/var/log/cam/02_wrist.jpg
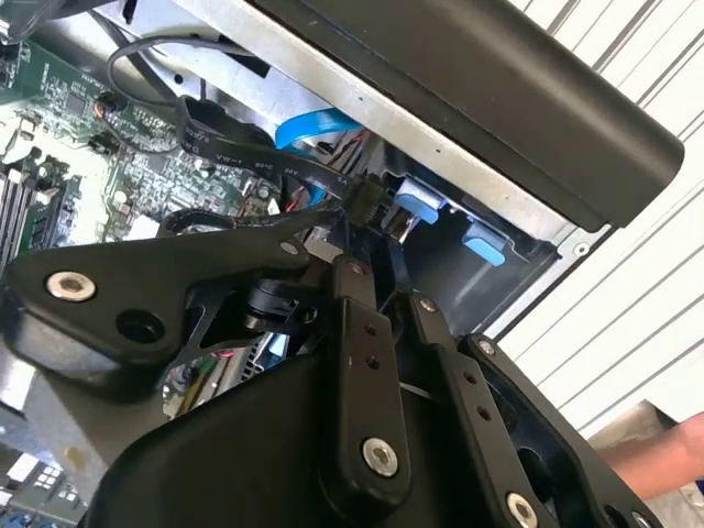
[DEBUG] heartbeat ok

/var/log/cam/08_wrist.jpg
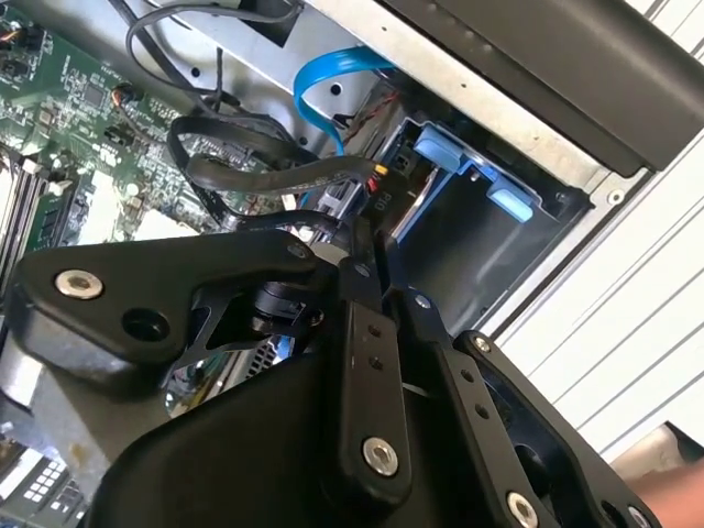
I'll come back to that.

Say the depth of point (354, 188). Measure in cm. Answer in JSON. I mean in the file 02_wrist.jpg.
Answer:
{"estimate_cm": 13}
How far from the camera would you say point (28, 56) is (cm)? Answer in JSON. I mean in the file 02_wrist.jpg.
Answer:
{"estimate_cm": 27}
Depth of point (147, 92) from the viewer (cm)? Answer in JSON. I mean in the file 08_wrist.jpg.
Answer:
{"estimate_cm": 28}
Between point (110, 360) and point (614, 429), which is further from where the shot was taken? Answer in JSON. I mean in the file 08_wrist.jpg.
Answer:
{"estimate": "point (614, 429)"}
